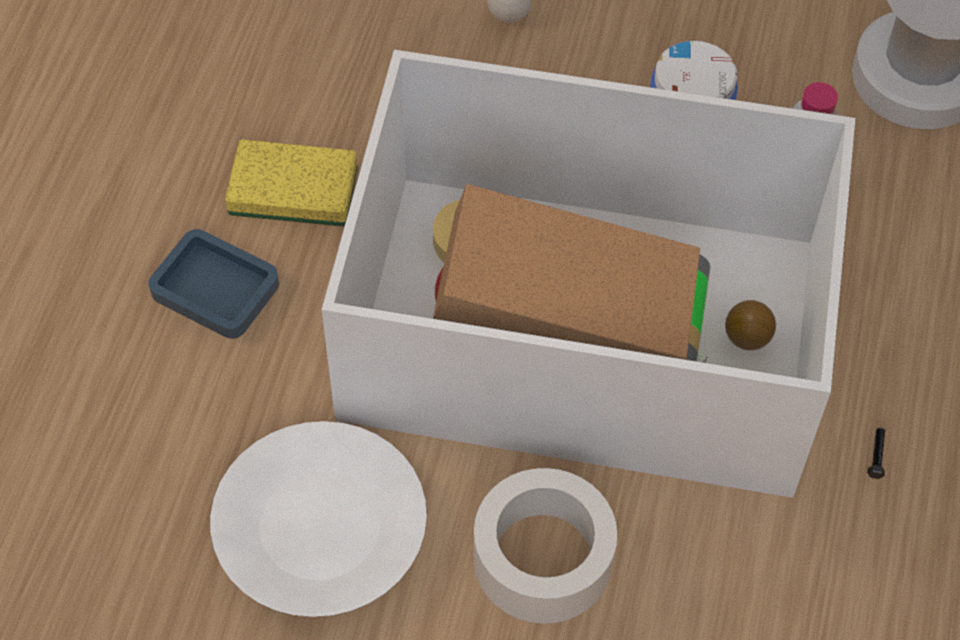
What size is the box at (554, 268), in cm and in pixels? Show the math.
Actual size ≈ 19.8 cm
Opposite edges: (447, 251), (694, 292)
Apparent size = √((694 − 447)² + (292 − 251)²) = 250 px
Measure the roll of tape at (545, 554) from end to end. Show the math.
Actual size ≈ 11.9 cm
Opposite edges: (545, 468), (545, 622)
Apparent size = 622 − 468 = 154 px
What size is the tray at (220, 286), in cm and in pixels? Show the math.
Actual size ≈ 9.8 cm
Opposite edges: (165, 259), (262, 307)
Apparent size = √((262 − 165)² + (307 − 259)²) = 108 px
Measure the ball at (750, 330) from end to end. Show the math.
Actual size ≈ 4.2 cm
Opposite edges: (750, 300), (750, 350)
Apparent size = 350 − 300 = 50 px
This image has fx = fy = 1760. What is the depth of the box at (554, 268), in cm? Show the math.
Depth = focal length × actual size / apparent size = 1760 × 19.8 / 250 = 139.4 cm
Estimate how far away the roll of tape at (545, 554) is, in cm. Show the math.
Depth = focal length × actual size / apparent size = 1760 × 11.9 / 154 = 136.0 cm
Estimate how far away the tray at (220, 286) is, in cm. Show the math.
Depth = focal length × actual size / apparent size = 1760 × 9.8 / 108 = 159.7 cm
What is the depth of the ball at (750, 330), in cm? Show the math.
Depth = focal length × actual size / apparent size = 1760 × 4.2 / 50 = 147.8 cm
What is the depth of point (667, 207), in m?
1.551
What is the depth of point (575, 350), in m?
1.298
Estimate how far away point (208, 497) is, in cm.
141.9
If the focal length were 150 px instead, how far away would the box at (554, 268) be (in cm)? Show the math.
Depth = focal length × actual size / apparent size = 150 × 19.8 / 250 = 11.9 cm
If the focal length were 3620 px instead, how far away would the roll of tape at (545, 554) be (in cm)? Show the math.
Depth = focal length × actual size / apparent size = 3620 × 11.9 / 154 = 279.7 cm
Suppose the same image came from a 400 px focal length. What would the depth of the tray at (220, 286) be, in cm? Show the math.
Depth = focal length × actual size / apparent size = 400 × 9.8 / 108 = 36.3 cm
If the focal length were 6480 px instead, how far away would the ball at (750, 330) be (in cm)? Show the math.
Depth = focal length × actual size / apparent size = 6480 × 4.2 / 50 = 544.3 cm
